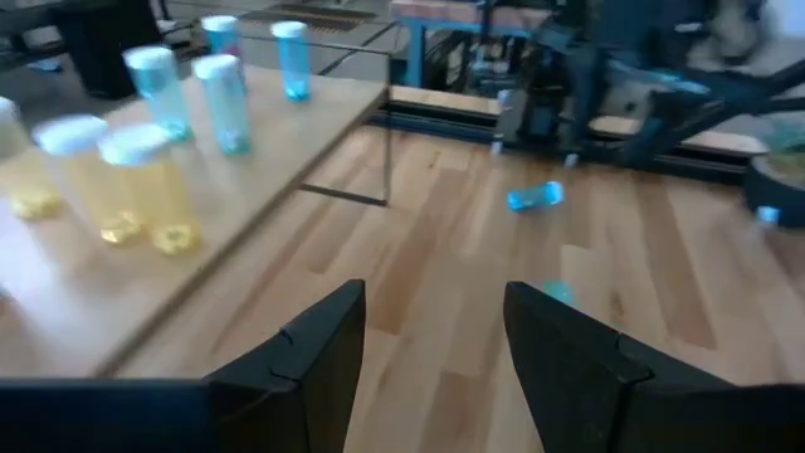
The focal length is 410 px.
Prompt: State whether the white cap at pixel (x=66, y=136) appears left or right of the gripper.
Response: left

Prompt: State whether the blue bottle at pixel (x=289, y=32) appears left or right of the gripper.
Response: left

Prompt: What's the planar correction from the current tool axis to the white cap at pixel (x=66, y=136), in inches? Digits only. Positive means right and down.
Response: (-6.4, -1.3)

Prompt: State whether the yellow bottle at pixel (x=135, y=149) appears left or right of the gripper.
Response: left

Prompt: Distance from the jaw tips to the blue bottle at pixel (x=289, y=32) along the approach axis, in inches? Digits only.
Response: 10.8

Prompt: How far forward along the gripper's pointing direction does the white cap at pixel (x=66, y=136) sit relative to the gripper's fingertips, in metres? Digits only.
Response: 0.088

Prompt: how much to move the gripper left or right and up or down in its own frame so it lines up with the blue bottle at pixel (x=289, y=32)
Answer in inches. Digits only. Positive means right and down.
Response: (-4.2, -3.7)

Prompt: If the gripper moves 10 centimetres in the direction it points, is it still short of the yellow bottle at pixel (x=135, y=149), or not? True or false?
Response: False

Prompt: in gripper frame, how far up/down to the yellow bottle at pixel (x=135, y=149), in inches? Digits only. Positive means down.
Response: -1.1

